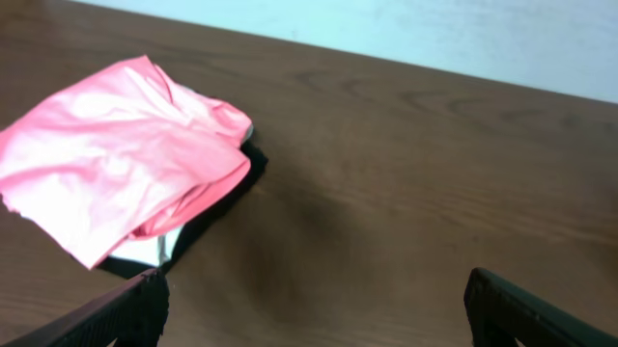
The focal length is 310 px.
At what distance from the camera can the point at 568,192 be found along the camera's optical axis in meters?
0.51

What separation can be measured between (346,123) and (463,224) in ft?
0.77

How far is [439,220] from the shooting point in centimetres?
44.7

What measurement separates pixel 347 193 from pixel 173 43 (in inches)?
16.48

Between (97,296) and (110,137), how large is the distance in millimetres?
171

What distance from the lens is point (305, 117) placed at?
515mm

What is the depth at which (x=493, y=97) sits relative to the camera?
0.61 m

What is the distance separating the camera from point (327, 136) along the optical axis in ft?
1.64

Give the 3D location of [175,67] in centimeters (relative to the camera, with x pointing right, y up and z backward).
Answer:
(-23.4, 18.2, -53.3)

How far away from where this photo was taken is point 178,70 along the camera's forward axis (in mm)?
530

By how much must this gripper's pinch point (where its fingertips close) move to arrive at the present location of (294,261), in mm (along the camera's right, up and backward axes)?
(-21, -74, -289)

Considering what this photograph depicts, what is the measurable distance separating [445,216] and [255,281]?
0.28m

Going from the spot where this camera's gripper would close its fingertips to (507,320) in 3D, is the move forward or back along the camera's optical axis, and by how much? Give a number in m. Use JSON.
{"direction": "back", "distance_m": 0.020}

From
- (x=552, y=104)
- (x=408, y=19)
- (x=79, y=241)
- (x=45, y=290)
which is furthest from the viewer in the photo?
(x=552, y=104)

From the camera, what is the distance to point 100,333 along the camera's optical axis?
2.62 inches

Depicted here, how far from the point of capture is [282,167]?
1.498 feet

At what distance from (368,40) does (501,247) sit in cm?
42.8

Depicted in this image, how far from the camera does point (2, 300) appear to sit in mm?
319

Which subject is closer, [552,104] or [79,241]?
[79,241]

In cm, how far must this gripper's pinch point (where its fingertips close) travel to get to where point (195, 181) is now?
24.2

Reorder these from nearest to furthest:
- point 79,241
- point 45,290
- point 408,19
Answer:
point 79,241, point 45,290, point 408,19

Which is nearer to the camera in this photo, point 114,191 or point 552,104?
point 114,191

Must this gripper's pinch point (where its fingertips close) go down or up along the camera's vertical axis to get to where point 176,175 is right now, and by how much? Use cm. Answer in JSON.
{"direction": "up", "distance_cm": 3.2}

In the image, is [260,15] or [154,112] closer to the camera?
[154,112]

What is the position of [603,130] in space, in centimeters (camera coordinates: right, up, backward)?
(57.2, 8.5, -61.0)

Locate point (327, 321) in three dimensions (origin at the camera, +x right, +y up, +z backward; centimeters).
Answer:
(1.8, -16.7, -35.4)

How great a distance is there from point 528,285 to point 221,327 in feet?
1.29
